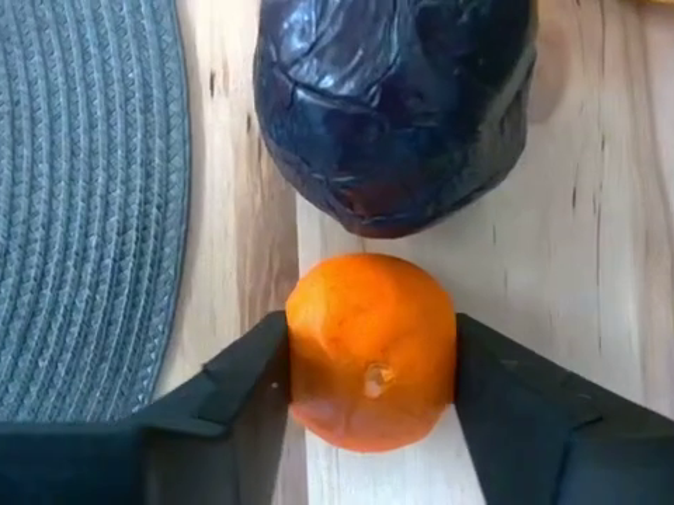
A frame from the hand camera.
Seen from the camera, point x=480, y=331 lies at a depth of 3.7 in.
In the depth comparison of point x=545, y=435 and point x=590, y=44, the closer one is point x=545, y=435.
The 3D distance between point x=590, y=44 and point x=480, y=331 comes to 3.3 in.
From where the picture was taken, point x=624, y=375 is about 4.6 in away.
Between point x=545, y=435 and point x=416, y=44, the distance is 2.3 in.
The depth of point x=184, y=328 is 4.7 in.
